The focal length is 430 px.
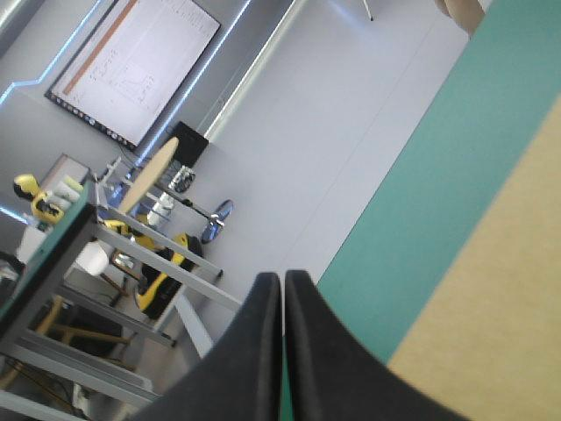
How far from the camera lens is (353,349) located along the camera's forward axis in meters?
0.078

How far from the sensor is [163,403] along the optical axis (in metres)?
0.063

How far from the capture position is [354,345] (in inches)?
3.14

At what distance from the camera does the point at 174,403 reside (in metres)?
0.063

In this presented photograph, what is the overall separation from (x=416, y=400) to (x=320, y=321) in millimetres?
29

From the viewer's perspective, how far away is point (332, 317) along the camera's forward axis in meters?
0.090

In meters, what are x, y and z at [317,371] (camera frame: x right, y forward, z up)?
(0.007, 0.071, -0.030)

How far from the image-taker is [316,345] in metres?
0.080

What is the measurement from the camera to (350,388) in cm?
6.6

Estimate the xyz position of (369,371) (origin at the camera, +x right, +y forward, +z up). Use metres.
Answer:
(0.015, 0.071, -0.030)

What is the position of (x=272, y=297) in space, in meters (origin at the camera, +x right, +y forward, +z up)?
(-0.001, 0.099, -0.025)

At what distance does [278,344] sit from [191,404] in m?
0.035

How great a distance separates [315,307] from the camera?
94 millimetres

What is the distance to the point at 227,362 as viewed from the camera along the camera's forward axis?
75 millimetres
